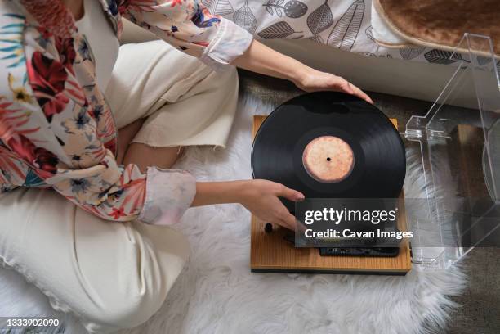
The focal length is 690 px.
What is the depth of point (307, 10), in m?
1.44
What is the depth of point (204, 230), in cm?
154.1
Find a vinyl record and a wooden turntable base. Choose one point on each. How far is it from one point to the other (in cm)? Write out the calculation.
Vinyl record: at (330, 149), depth ≈ 139.1 cm
Wooden turntable base: at (310, 258), depth ≈ 143.6 cm
Gap in the image plane ≈ 22.7 cm
Depth gap = 143.6 - 139.1 = 4.5 cm
Total distance = sqrt(gap in the image plane^2 + depth gap^2) = sqrt(22.7^2 + 4.5^2) = 23.1 cm
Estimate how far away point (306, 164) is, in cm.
138.3
